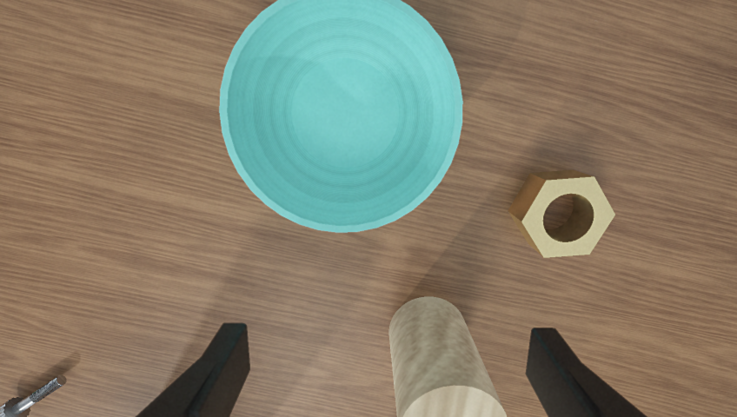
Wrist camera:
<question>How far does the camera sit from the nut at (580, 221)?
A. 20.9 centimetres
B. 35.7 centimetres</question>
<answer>A.</answer>
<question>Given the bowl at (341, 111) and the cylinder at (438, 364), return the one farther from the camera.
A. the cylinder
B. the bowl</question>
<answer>B.</answer>
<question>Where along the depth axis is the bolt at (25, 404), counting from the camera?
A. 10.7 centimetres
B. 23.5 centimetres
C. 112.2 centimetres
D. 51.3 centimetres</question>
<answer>B.</answer>
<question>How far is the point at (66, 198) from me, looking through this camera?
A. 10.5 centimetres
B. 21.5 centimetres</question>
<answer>B.</answer>
